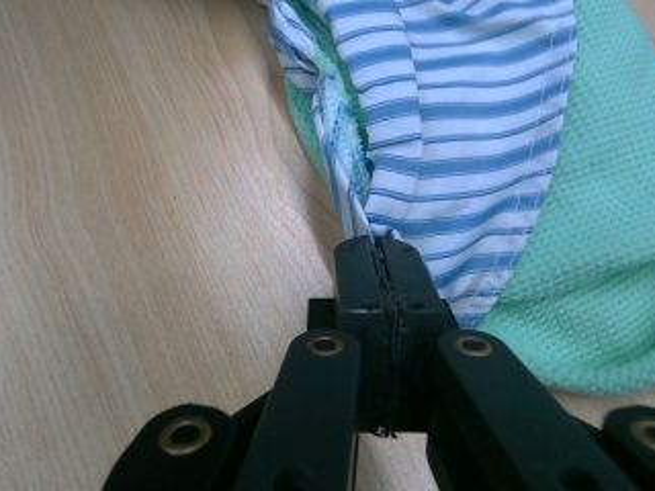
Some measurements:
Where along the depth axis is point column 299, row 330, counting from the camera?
about 11.9 centimetres
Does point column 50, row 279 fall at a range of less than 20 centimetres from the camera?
yes
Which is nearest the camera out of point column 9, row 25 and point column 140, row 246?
point column 140, row 246
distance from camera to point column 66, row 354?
about 11.1 centimetres
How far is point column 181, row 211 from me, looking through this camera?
about 12.7 centimetres
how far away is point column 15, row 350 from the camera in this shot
about 11.0 centimetres
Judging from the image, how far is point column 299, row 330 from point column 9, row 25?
about 13.7 centimetres
